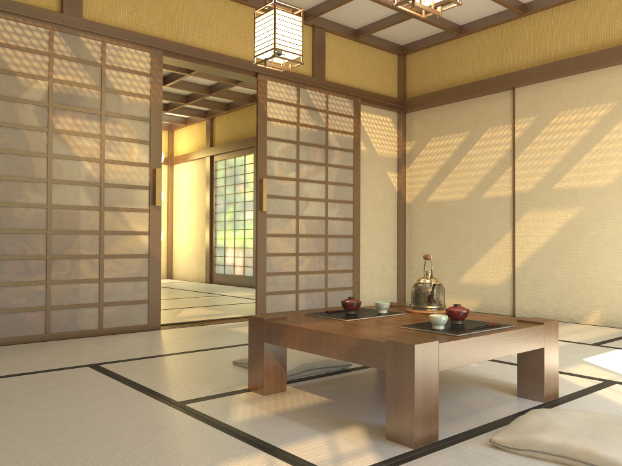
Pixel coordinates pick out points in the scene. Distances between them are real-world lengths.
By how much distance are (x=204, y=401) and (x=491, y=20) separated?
485 cm

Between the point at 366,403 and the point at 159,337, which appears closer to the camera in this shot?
the point at 366,403

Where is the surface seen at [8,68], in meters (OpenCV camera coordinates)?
(-2.06, -1.12, 3.90)

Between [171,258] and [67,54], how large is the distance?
7213mm

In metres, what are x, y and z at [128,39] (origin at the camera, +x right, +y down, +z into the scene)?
(-1.41, -1.50, 4.41)

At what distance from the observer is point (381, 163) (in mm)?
6419

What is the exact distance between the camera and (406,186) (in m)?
6.58

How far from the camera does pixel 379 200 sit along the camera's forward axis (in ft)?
21.0

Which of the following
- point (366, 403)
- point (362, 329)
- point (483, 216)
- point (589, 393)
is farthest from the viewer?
point (483, 216)

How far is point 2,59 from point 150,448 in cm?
315

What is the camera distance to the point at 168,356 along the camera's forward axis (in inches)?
136

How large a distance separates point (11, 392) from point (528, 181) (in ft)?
15.1

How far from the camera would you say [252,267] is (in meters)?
9.01

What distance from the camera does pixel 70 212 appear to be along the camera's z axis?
4.14 metres

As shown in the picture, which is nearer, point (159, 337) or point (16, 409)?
point (16, 409)

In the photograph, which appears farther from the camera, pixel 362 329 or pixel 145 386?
pixel 145 386

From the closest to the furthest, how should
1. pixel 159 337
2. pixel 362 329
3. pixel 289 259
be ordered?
pixel 362 329
pixel 159 337
pixel 289 259

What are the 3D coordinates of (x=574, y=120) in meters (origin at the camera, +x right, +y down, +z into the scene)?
(2.37, -1.02, 5.09)

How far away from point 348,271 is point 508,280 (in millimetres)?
1592

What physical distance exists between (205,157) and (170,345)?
6.75m

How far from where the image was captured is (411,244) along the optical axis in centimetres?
654

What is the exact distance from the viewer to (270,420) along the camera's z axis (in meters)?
2.21

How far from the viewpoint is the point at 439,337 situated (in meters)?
2.11
